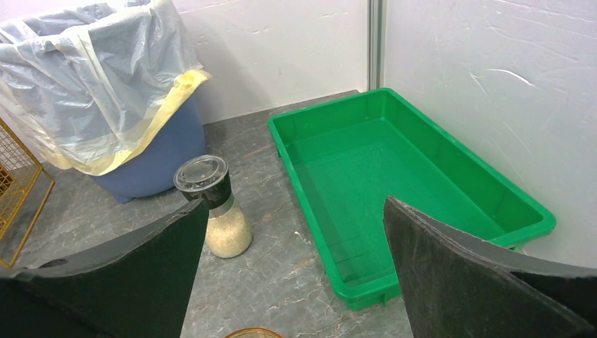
<question>To set a sponge in the same half of the image as the jar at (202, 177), should the robot put it in the left or right half?</question>
<answer>Left.</answer>
<question>Camera's-eye view: which sideways move, right or left, would risk hitting the jar?</question>
<answer>Left.</answer>
